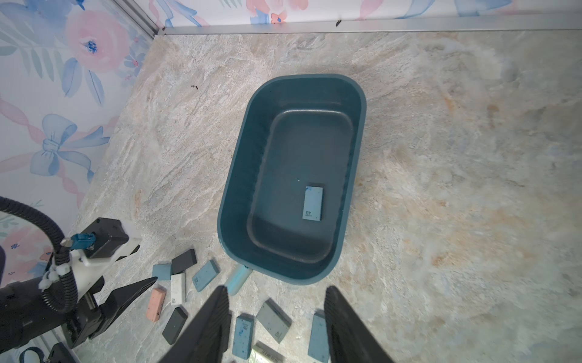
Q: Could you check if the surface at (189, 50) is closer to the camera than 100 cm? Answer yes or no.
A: yes
